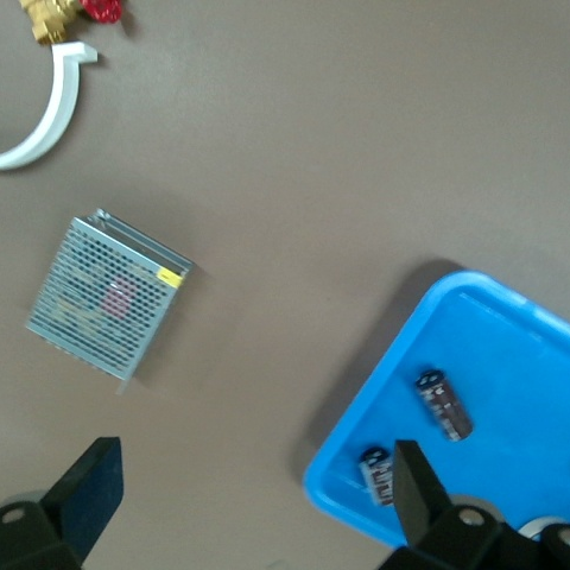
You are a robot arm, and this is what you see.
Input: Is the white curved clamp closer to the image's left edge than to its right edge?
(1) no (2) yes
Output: 2
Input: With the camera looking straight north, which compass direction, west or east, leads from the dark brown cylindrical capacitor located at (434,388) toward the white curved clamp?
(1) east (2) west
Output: 2
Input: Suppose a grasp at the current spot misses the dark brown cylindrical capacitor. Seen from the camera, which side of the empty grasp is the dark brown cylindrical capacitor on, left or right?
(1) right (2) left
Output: 1
